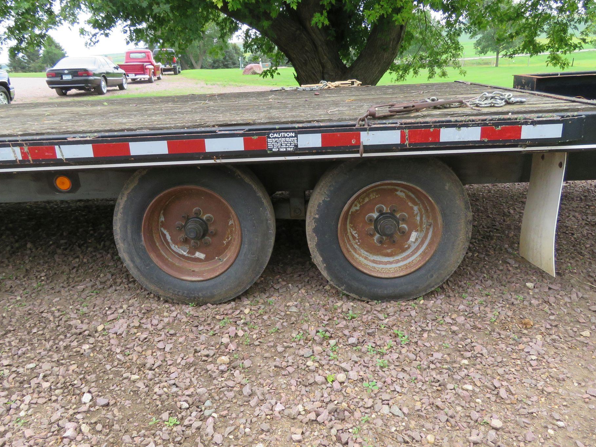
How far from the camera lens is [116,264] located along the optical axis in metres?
4.34

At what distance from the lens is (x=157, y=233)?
3.85 metres

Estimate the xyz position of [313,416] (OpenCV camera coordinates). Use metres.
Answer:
(0.07, 0.95, 2.68)

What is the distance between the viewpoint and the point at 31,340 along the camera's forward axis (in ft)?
11.1

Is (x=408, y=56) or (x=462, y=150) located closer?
(x=462, y=150)

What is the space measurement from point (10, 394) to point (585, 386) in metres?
3.02

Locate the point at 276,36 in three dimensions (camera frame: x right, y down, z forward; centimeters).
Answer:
(-31, -268, 806)

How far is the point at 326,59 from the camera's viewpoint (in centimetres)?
821

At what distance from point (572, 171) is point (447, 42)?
7040mm

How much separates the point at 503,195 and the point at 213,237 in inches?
137

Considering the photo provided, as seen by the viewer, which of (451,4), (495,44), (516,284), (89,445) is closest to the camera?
(89,445)

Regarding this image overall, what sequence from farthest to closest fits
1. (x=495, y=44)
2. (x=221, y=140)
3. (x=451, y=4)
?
(x=495, y=44), (x=451, y=4), (x=221, y=140)

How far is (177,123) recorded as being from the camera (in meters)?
3.61

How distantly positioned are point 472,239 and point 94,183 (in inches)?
118

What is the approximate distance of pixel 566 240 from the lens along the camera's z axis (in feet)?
15.2

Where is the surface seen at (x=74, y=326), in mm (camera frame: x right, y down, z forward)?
(-1441, 663, 3518)

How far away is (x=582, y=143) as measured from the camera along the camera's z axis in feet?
10.7

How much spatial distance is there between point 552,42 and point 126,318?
23.4 feet

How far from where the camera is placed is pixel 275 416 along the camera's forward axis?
2710 millimetres

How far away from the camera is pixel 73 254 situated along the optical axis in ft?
14.7

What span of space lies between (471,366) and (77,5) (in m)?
5.97

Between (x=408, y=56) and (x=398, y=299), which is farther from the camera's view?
(x=408, y=56)

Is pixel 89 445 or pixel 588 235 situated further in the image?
pixel 588 235
